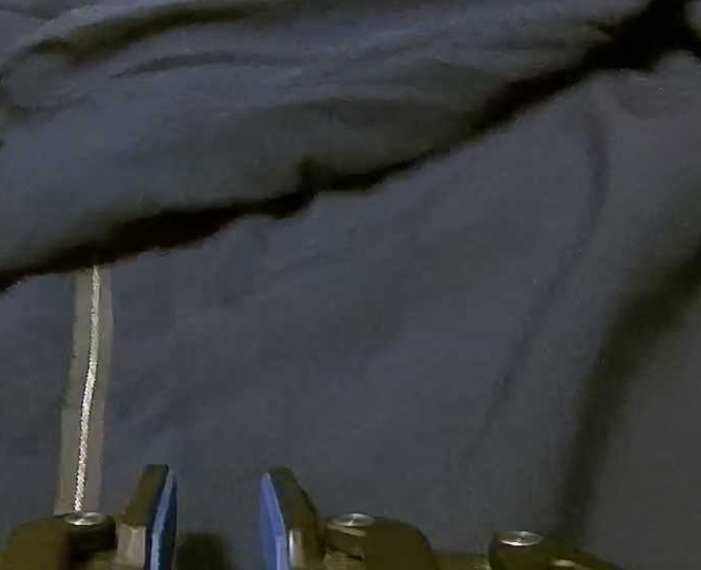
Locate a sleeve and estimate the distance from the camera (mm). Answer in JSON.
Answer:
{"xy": [19, 144], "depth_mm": 274}

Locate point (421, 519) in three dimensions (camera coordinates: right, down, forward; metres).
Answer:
(0.015, 0.045, 0.144)

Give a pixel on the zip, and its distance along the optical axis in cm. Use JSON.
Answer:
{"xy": [89, 369], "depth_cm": 22.4}

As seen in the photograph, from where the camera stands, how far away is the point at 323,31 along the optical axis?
0.262 meters

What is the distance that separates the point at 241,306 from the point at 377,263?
41mm

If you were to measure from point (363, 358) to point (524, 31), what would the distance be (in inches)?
4.59

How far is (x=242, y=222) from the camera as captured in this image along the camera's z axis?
23.6 cm

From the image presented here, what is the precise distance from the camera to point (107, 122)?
26.3cm

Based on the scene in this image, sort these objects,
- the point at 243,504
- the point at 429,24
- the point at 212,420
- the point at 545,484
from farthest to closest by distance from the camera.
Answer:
the point at 429,24 > the point at 212,420 > the point at 243,504 > the point at 545,484

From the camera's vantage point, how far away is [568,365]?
5.89 inches

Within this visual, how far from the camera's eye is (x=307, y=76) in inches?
10.05

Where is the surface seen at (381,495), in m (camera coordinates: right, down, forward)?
(0.007, 0.042, 0.151)

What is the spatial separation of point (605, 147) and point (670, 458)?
0.082 metres

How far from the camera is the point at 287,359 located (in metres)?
0.189

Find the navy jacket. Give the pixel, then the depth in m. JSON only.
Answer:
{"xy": [409, 183], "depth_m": 0.211}

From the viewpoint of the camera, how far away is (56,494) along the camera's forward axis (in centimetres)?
19.5

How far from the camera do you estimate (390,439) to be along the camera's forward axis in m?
0.159

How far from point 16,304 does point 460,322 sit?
0.535 feet

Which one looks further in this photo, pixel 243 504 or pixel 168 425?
pixel 168 425

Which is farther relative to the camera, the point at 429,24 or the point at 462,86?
the point at 429,24
